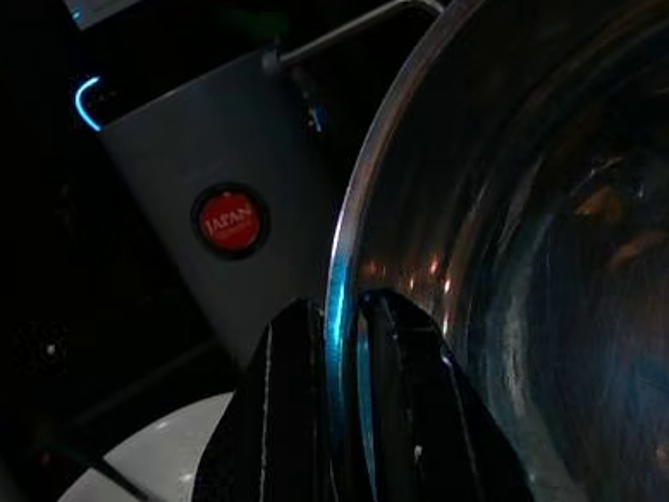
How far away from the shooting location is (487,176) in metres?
0.135

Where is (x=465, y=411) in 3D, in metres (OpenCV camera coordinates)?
(0.014, 0.018, 0.078)

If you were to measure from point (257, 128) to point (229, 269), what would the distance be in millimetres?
88

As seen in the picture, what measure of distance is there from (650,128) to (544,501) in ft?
0.245

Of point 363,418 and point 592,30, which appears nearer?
point 363,418

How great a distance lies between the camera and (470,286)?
0.448 feet

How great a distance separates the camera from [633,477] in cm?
12.9

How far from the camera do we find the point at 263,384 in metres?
0.084

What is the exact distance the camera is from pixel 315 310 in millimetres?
98

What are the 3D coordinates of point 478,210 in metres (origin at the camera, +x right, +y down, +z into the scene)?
(0.027, -0.008, 0.136)

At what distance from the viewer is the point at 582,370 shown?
0.443 feet

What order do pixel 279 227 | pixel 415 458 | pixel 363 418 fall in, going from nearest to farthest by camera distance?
pixel 415 458 < pixel 363 418 < pixel 279 227

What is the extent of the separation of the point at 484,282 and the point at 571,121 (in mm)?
36

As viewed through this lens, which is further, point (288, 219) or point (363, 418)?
point (288, 219)

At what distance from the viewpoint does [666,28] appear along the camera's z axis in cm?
13.5

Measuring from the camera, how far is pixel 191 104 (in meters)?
0.397

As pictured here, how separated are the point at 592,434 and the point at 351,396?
60 mm

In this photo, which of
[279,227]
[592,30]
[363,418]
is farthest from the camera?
[279,227]

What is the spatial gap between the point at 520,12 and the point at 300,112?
1.100 ft

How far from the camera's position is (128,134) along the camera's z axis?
15.98 inches

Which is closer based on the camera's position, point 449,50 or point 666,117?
point 449,50

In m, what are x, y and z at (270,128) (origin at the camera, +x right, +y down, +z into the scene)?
(-0.040, -0.075, 0.419)
